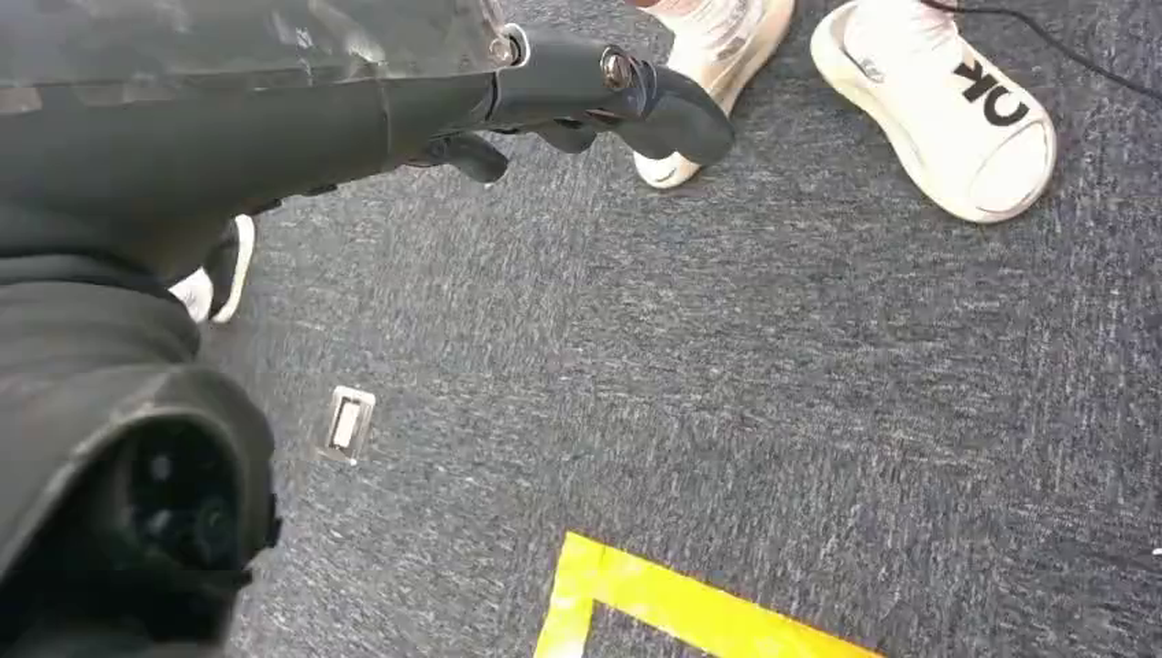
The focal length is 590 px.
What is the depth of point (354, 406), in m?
0.999
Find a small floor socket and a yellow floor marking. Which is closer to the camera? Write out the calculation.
Small floor socket: pixel (352, 403), depth ≈ 100.3 cm
Yellow floor marking: pixel (707, 617), depth ≈ 59.9 cm
Depths: 59.9 < 100.3
Closer to the camera: yellow floor marking
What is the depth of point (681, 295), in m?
0.713
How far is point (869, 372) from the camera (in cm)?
57.8
